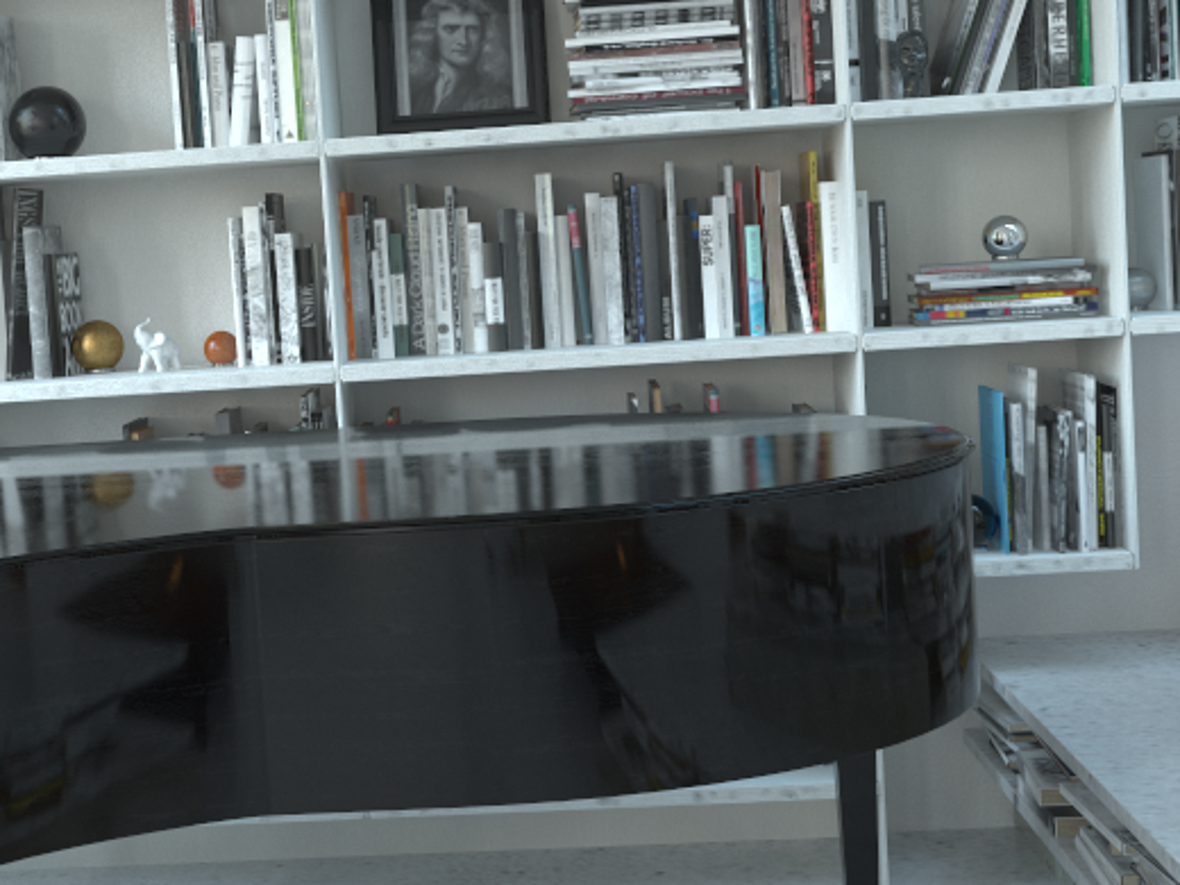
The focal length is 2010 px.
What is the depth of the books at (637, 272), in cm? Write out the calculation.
Edge pixels: (636, 182), (640, 341)
Physical span ≈ 27.0 cm
Span in pixels = √((640 − 636)² + (341 − 182)²) = 159 px
Depth = focal length × physical span ÷ span in pixels = 2010 × 27.0 ÷ 159 = 341.3 cm
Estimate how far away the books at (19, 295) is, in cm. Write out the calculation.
Edge pixels: (27, 186), (15, 379)
Physical span ≈ 33.7 cm
Span in pixels = √((27 − 15)² + (379 − 186)²) = 193 px
Depth = focal length × physical span ÷ span in pixels = 2010 × 33.7 ÷ 193 = 351.0 cm
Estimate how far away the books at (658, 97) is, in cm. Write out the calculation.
Edge pixels: (570, 103), (745, 92)
Physical span ≈ 29.7 cm
Span in pixels = √((745 − 570)² + (103 − 92)²) = 175 px
Depth = focal length × physical span ÷ span in pixels = 2010 × 29.7 ÷ 175 = 341.1 cm
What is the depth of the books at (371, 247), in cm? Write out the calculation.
Edge pixels: (371, 194), (371, 355)
Physical span ≈ 27.8 cm
Span in pixels = 355 − 194 = 161 px
Depth = focal length × physical span ÷ span in pixels = 2010 × 27.8 ÷ 161 = 347.1 cm
